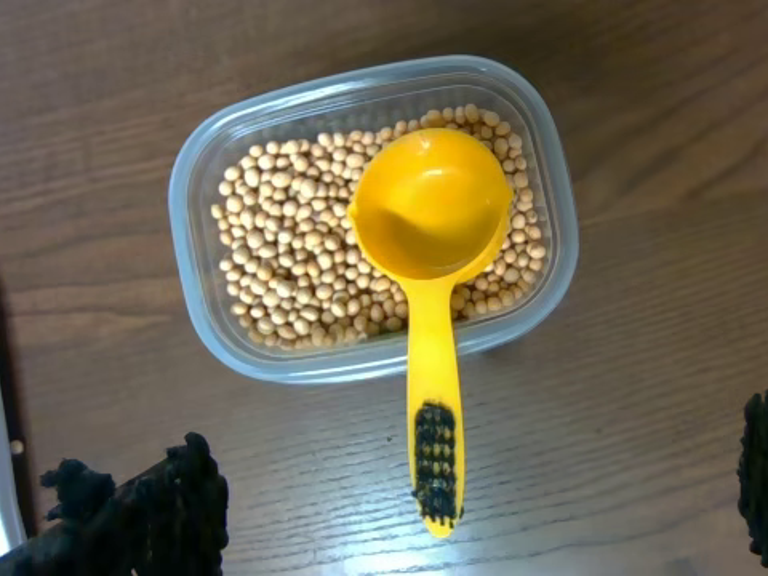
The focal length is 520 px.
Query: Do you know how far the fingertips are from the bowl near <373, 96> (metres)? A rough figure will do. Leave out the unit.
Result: 0.17
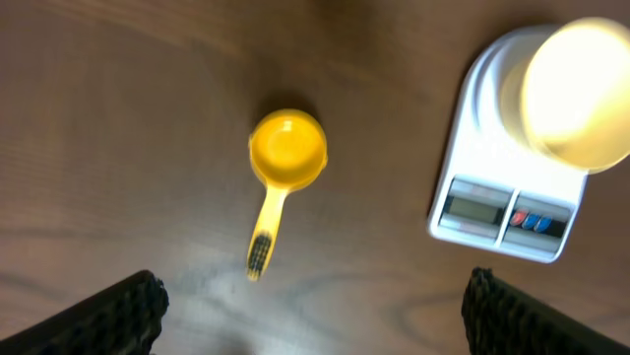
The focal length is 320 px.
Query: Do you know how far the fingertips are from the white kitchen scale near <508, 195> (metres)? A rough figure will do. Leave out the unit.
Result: 0.29
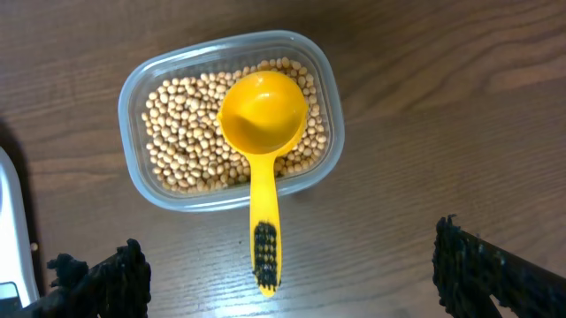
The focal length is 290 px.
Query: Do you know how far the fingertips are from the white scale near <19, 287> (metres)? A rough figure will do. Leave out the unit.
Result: 0.31
